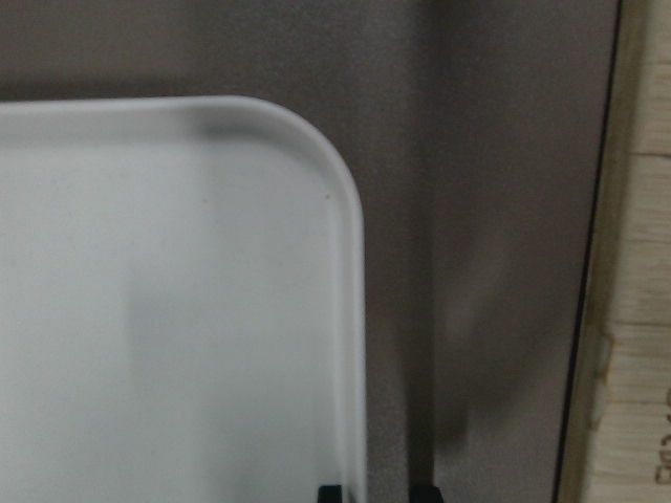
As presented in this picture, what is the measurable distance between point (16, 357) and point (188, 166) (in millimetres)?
80

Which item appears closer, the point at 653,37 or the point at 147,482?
the point at 653,37

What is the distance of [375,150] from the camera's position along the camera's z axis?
0.462 ft

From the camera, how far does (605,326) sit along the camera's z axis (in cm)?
13.3

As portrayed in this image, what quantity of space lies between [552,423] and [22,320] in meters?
0.167

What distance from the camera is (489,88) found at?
0.453 ft

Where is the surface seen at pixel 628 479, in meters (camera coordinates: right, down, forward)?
(0.083, 0.066, 0.138)

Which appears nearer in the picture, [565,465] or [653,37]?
[653,37]

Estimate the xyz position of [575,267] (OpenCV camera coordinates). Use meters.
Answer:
(0.071, 0.005, 0.145)

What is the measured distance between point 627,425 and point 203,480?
5.01 inches

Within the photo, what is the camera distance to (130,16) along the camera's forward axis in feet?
0.444

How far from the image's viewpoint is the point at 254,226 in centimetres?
14.3

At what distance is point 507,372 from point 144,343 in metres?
0.112

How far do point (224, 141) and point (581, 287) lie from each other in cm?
11.5

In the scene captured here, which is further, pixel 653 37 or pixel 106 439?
pixel 106 439

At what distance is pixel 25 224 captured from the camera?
143 mm

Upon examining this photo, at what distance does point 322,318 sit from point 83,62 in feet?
0.330

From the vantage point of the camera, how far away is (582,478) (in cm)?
14.0

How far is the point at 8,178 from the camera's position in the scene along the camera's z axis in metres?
0.141

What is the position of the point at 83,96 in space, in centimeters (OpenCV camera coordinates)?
(-7.2, -4.4, 13.8)

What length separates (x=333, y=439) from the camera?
0.153 m
